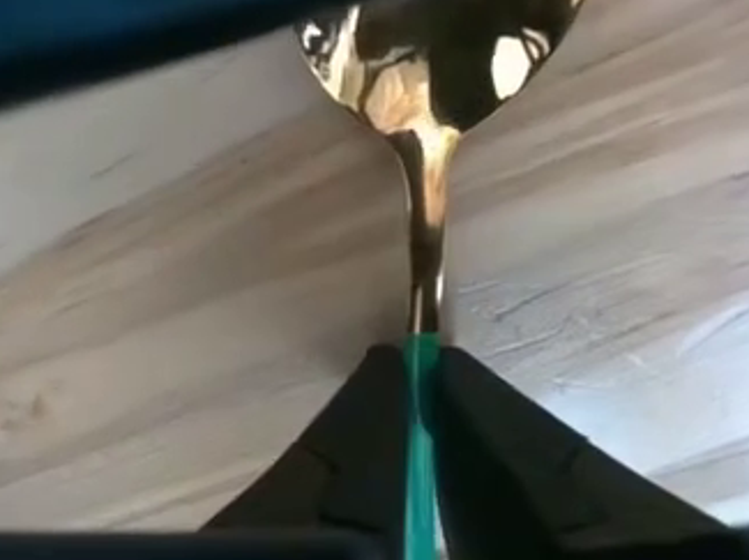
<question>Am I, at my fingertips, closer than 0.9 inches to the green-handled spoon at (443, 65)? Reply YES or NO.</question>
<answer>NO.</answer>
